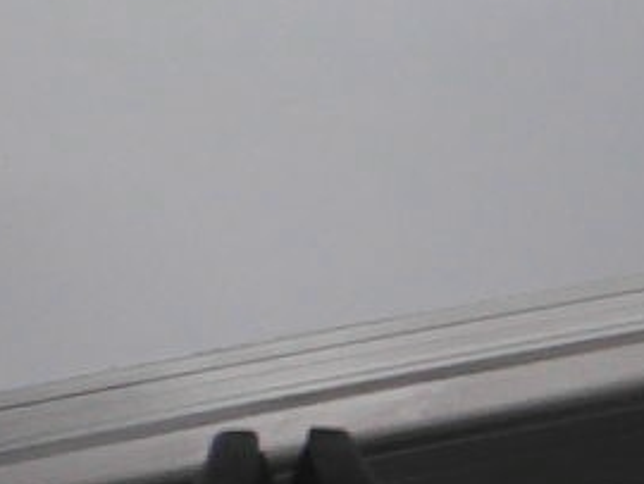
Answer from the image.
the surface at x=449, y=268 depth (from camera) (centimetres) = 20.2
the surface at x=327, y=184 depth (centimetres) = 20.1
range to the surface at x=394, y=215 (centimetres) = 20.2
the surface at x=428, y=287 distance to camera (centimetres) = 20.0
